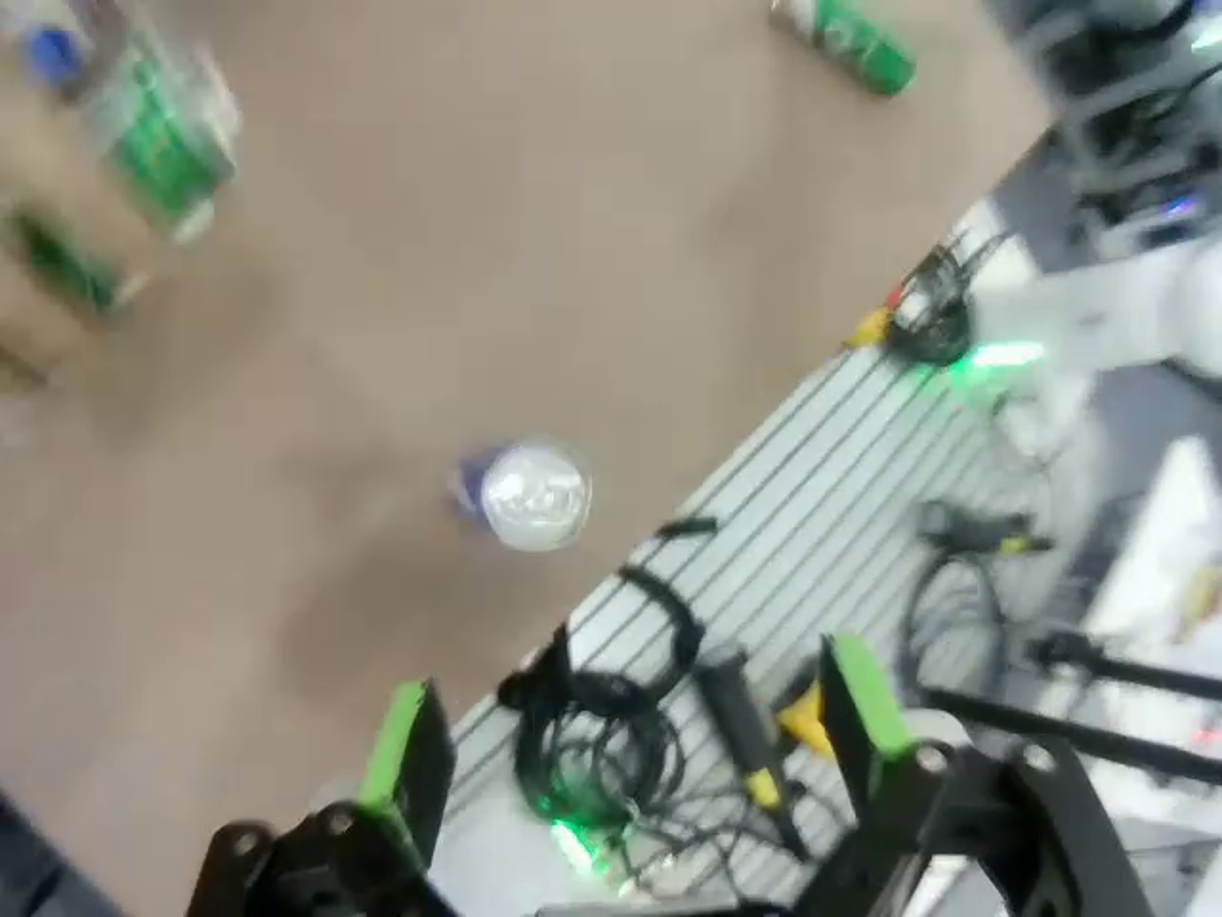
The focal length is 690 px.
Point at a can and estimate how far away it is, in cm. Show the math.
Location: (524, 488)
Edges: (521, 442), (521, 549)
Size in pixels = 549 - 442 = 107 px
Real size: about 4.9 cm
Distance from the camera = focal length * real size / size in pixels = 690 * 4.9 / 107 = 31.6 cm
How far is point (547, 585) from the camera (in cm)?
45.4
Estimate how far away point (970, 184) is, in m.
0.60
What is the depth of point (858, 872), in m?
0.08
